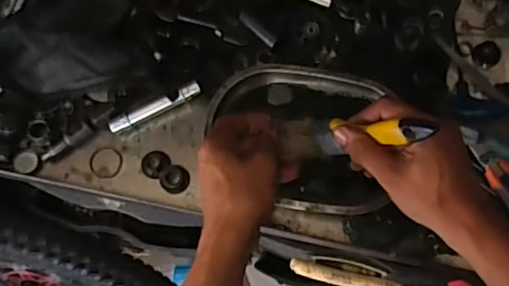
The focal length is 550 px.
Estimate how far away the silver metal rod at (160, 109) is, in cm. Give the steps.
Edge pixels: (109, 130), (200, 87)
Physical span ≈ 11.2 cm
Apparent span = sqrt((200 - 109)^2 + (130 - 87)^2) = 101 px
Distance = focal length * physical span / apparent span = 550 * 11.2 / 101 = 61.0 cm
